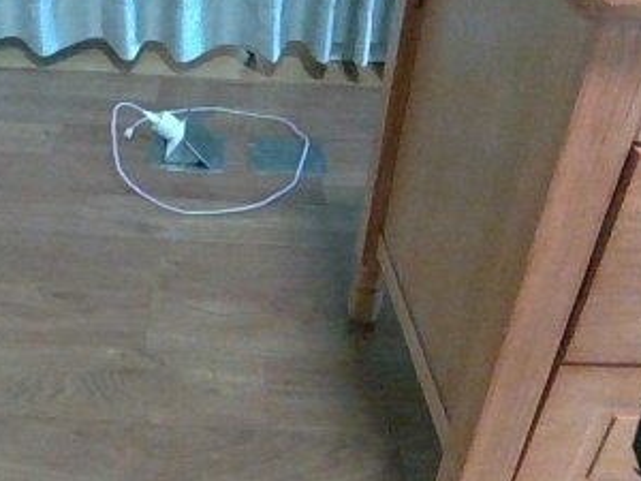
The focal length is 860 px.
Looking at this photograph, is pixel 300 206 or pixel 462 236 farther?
pixel 300 206

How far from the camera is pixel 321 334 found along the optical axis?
3.267 ft

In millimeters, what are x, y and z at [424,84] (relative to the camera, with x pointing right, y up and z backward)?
(88, 135, -764)

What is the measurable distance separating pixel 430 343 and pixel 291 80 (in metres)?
0.98

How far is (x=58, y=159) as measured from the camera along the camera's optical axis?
4.144 ft

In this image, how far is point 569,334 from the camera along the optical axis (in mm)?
548

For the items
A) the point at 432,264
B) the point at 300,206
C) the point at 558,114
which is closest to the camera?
the point at 558,114

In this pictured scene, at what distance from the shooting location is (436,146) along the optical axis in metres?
0.72

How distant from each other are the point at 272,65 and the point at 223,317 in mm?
741

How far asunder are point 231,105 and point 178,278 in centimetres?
53.0

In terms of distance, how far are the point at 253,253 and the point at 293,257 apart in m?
0.05

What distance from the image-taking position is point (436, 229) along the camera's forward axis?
0.72 metres

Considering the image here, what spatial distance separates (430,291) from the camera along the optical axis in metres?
0.74

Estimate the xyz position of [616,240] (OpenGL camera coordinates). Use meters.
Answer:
(0.165, 0.000, -0.510)

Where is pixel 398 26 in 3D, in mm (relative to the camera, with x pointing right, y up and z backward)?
(69, 194, -800)

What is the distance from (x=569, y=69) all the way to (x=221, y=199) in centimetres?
80.5

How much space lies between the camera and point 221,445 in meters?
0.83

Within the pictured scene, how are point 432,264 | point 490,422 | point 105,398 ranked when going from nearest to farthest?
point 490,422
point 432,264
point 105,398

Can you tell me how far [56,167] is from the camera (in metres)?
1.24

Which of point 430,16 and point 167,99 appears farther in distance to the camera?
point 167,99

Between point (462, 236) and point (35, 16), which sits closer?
point (462, 236)

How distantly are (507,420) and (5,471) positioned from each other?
46.2 cm

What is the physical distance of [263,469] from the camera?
2.656ft
